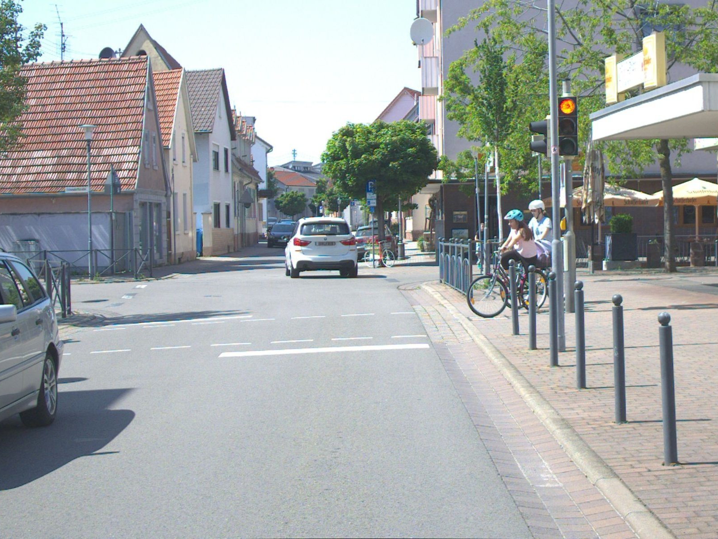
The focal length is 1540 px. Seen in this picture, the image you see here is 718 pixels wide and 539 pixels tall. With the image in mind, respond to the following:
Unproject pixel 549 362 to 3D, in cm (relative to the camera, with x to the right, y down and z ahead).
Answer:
(188, 91, 1522)

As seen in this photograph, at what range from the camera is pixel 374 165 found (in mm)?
52120

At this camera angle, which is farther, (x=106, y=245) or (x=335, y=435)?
(x=106, y=245)

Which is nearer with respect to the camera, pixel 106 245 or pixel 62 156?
pixel 106 245

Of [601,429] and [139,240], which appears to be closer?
[601,429]

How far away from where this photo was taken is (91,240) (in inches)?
1929

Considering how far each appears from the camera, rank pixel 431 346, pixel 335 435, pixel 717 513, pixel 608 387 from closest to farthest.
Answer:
pixel 717 513 → pixel 335 435 → pixel 608 387 → pixel 431 346

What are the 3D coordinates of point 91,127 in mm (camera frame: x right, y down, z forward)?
(-9540, -5038, 54880)

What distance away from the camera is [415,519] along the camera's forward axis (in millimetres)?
8027

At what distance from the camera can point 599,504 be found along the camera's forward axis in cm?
849

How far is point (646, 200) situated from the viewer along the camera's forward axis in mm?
47825

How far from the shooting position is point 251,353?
17.7 metres

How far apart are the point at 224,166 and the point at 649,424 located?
62.7 m

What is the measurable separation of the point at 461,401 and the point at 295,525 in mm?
5049

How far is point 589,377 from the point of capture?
13575 mm

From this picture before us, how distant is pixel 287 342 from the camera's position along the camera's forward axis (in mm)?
18996

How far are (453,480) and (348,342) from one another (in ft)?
31.3

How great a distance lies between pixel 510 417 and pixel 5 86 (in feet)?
51.6

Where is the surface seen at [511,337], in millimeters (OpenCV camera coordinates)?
(1797, 801, 18148)

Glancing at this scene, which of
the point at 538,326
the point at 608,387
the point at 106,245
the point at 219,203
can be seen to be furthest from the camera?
the point at 219,203

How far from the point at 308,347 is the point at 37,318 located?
6930 millimetres

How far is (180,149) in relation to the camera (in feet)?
197

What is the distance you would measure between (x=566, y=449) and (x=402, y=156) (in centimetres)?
4222
